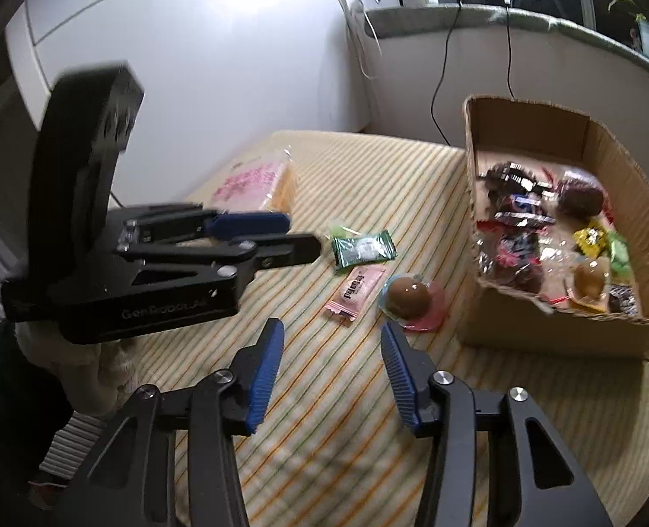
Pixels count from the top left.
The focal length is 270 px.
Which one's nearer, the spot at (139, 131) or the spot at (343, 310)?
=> The spot at (343, 310).
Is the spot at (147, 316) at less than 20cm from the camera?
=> Yes.
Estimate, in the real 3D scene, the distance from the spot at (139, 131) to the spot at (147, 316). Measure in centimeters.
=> 36.6cm.
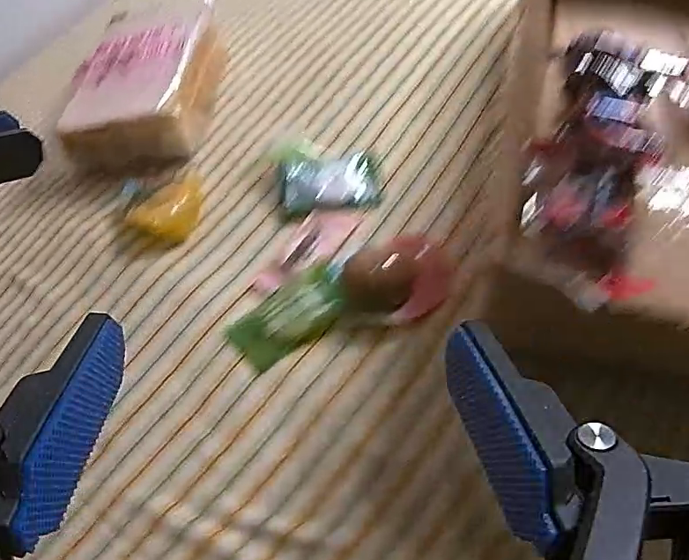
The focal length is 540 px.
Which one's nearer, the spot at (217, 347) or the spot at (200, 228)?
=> The spot at (217, 347).
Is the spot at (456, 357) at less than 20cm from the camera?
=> Yes.
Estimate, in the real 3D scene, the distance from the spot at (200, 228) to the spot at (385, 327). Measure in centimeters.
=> 9.9cm.
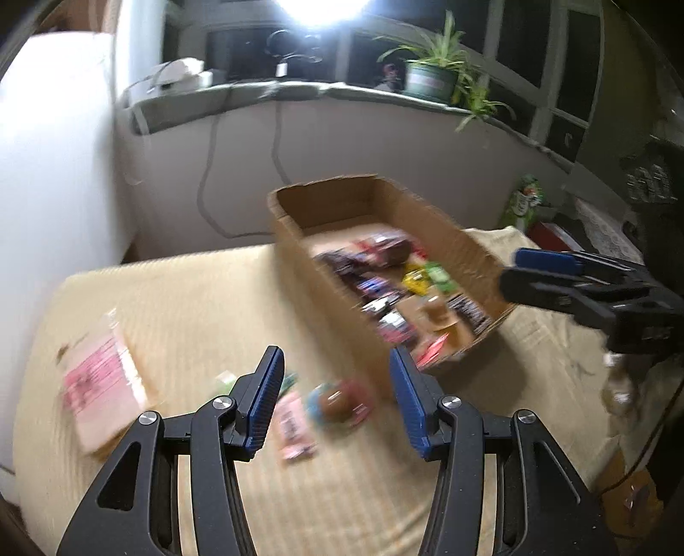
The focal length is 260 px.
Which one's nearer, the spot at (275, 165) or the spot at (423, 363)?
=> The spot at (423, 363).
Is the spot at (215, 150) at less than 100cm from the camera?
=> Yes.
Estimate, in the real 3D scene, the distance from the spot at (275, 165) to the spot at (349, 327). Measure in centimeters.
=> 46.3cm.
